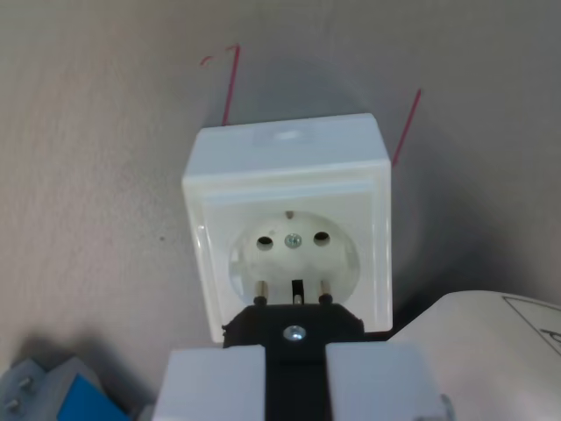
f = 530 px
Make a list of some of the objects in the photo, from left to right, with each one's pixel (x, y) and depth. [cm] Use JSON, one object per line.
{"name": "white plastic object", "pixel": [276, 203], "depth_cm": 15.2}
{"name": "white plastic object", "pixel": [496, 357], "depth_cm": 22.2}

